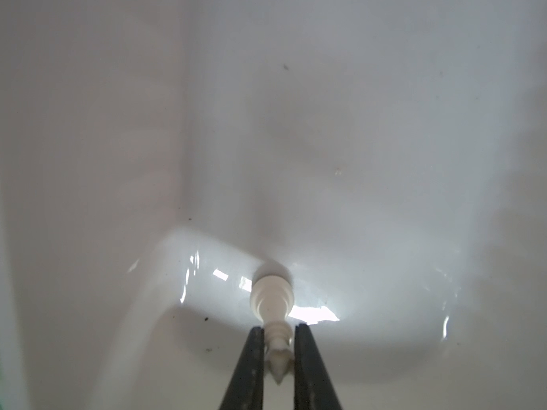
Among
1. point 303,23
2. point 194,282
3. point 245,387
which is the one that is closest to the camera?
point 245,387

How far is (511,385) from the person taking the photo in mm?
105

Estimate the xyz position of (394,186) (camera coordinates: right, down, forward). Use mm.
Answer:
(52, -8, 113)

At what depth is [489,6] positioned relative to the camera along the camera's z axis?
0.093 m

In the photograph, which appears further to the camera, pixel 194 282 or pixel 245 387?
pixel 194 282

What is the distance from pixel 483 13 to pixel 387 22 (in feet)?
0.118

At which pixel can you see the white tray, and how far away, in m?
(362, 126), 0.107 m

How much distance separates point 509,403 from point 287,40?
0.156 meters

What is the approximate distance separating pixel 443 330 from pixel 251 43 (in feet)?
0.496

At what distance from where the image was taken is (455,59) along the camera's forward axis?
0.325 ft

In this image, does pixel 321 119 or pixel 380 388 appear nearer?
pixel 321 119

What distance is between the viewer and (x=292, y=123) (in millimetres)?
106

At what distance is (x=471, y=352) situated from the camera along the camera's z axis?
0.124 meters

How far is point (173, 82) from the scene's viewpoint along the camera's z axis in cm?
9.8

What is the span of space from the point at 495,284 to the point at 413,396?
0.066 meters

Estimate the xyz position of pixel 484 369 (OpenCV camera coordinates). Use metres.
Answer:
(0.091, 0.066, 0.117)

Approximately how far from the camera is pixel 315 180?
113mm

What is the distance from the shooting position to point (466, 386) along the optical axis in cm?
12.3
